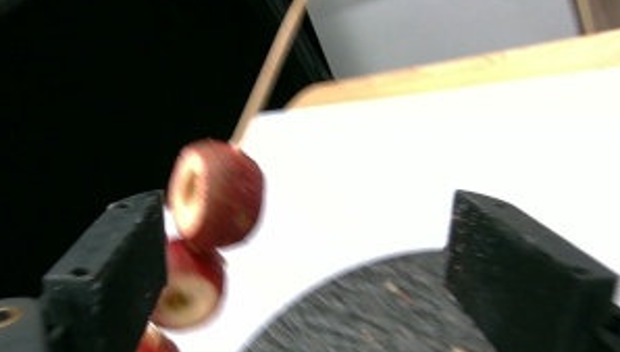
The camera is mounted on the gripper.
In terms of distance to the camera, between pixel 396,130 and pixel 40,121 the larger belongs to pixel 40,121.
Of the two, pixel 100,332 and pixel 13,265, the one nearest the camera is pixel 100,332.
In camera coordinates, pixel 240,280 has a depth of 35.7cm.
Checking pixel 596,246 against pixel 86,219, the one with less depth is pixel 596,246.
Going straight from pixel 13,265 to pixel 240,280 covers 102.5cm.
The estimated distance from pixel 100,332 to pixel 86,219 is 129.4cm.
